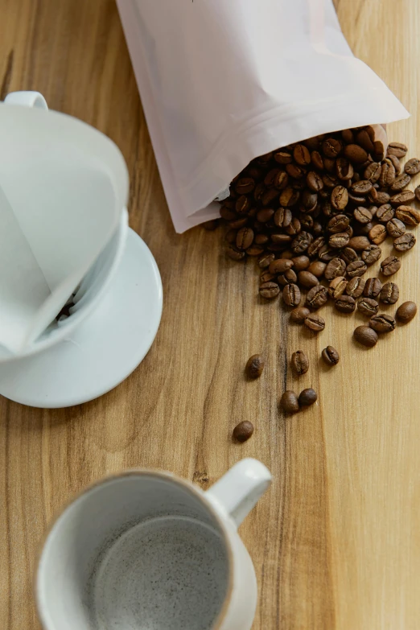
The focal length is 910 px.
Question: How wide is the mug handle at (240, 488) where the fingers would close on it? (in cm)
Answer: 1.7 centimeters.

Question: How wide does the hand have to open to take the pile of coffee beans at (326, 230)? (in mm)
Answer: 108 millimeters.

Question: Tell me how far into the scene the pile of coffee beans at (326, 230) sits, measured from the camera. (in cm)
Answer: 48.1 centimeters.

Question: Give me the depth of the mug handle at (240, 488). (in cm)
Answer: 36.2 centimeters.

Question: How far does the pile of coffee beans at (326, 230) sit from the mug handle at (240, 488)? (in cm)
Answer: 17.2 centimeters.

